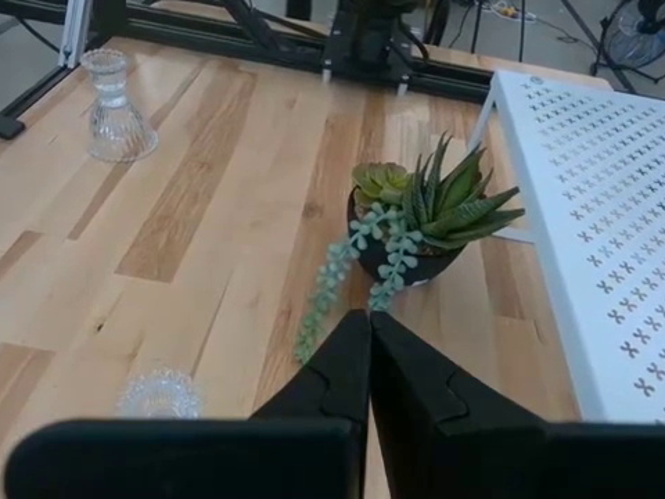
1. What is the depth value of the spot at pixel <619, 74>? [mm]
2910 mm
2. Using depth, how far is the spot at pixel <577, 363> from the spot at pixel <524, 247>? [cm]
28.8 cm
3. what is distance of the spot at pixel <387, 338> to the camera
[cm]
8.7 cm
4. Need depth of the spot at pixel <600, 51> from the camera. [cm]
296.5 cm
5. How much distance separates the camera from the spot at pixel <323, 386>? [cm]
6.8 cm
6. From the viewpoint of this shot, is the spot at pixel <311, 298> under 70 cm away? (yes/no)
yes
